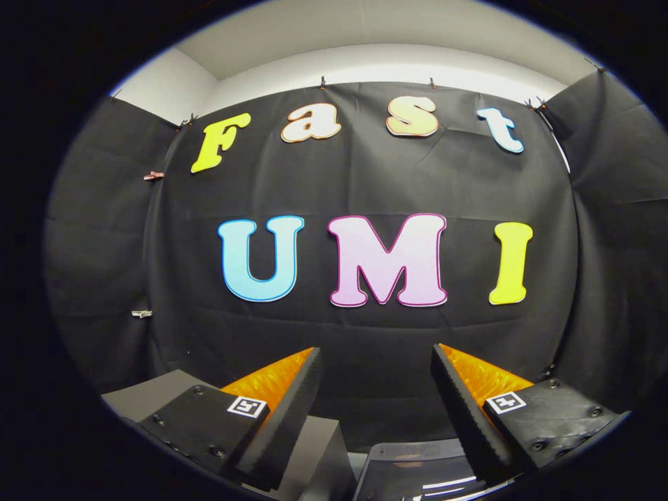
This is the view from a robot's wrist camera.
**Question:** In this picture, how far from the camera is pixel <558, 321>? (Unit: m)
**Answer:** 0.511

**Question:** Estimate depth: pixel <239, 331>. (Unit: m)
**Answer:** 0.781

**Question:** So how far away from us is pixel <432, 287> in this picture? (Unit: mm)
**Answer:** 640

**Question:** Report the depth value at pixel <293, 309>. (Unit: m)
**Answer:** 0.736

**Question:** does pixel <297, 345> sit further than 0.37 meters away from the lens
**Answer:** Yes

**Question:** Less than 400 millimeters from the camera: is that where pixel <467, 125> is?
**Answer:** No

